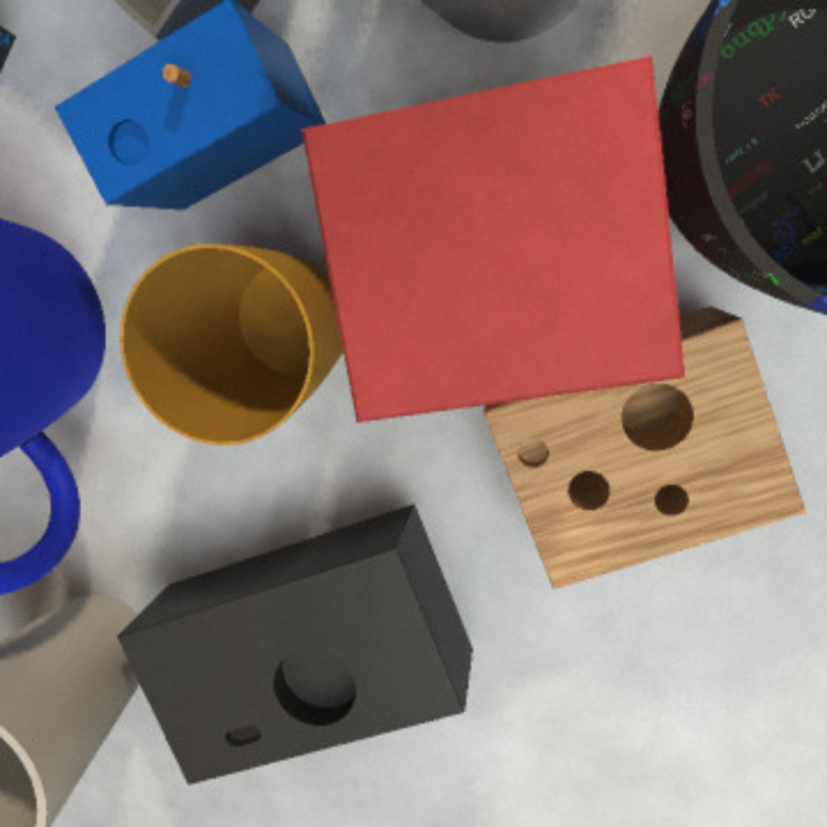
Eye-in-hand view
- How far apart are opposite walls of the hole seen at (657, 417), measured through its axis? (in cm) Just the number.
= 2
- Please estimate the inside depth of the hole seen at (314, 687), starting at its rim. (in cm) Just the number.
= 1
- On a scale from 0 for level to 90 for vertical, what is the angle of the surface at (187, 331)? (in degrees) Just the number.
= 85
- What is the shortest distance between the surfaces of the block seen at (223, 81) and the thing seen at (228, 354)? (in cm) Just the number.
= 3
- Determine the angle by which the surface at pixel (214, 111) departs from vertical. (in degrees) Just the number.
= 90
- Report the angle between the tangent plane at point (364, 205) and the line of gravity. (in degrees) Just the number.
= 90
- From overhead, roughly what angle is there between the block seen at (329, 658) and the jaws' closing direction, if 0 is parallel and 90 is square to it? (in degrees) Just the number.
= 22
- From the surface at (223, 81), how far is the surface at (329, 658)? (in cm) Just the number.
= 19
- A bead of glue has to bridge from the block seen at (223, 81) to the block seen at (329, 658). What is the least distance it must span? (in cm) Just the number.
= 13
